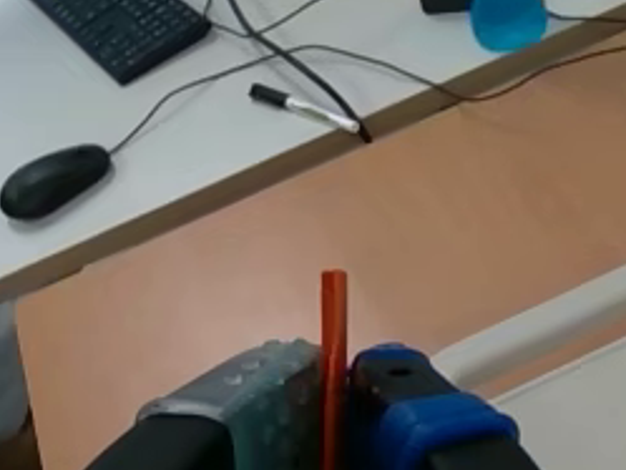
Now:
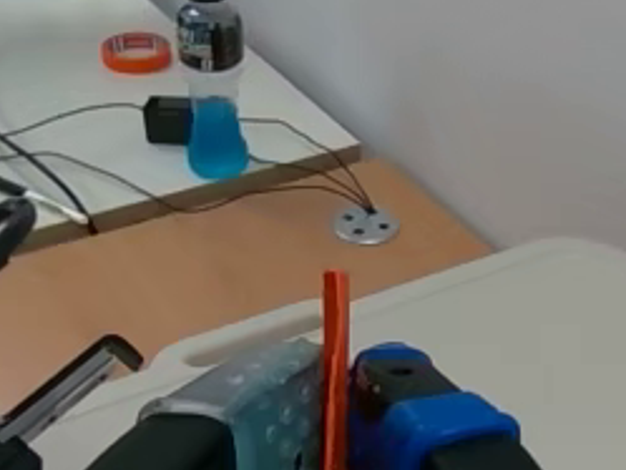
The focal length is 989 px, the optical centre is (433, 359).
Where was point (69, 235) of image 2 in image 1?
[338, 147]
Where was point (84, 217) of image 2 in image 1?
[353, 122]
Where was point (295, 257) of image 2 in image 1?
[616, 144]
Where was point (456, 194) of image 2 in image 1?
out of view
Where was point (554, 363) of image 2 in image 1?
out of view
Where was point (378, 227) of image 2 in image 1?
out of view
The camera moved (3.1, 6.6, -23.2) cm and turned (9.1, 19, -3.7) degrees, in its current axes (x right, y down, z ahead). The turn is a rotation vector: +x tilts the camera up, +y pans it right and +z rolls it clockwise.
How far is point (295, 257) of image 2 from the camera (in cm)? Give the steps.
In image 1: (616, 144)
Lens distortion: small
Without the rotation = (616, 144) rotated by (-9.1, -19, 3.7) degrees = (292, 308)
Disparity in y = 308 - 257 = 51 px
Pixels from centre = 308 - 359 = -51 px
Depth = (focal length * move down - pixels from centre * move ahead) / disparity = (989 * 6.6 - (-51) * (-23.2)) / 51 = (6527.4 - 1183.2) / 51 = 5344.2 / 51 = 104.8 cm
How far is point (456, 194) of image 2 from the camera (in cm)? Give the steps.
In image 1: out of view, so can't triangulate
Estimated depth ≈ 111.1 cm
